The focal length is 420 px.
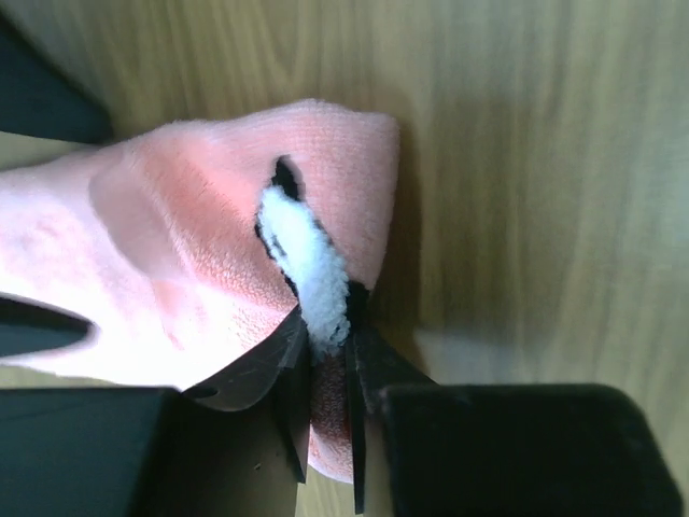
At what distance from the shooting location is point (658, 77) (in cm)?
9.3

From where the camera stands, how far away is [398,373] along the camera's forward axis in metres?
0.09

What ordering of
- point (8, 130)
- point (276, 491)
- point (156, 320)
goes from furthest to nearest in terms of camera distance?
1. point (156, 320)
2. point (8, 130)
3. point (276, 491)

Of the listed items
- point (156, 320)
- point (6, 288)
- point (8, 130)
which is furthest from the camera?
point (6, 288)

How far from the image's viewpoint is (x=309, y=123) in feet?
0.38

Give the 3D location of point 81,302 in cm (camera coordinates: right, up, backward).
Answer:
(-14.0, -2.0, -22.0)

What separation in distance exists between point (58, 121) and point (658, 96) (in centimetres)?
19.8

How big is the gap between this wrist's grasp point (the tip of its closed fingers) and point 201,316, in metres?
0.06

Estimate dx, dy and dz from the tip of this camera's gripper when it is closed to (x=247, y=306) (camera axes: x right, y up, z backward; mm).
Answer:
(-31, 1, -7)

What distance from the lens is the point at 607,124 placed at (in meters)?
0.10

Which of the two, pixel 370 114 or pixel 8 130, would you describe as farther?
pixel 8 130

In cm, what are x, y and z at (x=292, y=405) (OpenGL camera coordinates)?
(-1.2, -2.9, -8.8)

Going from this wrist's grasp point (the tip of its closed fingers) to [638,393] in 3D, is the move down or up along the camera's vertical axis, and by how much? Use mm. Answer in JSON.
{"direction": "down", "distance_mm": 22}

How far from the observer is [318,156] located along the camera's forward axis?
11.7 cm

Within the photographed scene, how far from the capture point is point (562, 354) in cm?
13.0

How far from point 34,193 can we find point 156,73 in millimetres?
99

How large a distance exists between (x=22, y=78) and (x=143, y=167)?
53mm

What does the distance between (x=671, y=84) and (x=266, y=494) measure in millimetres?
119

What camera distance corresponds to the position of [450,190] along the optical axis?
0.12 m

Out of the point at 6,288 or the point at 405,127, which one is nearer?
the point at 405,127

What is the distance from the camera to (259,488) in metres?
0.07

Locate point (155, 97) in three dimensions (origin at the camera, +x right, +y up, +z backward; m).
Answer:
(-0.071, 0.062, -0.155)

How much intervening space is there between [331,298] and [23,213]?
186 mm

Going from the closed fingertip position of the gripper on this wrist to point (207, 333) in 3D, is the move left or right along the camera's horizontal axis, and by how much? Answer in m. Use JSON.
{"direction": "left", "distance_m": 0.055}

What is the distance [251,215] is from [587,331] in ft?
0.36

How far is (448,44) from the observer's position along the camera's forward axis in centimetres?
10.8
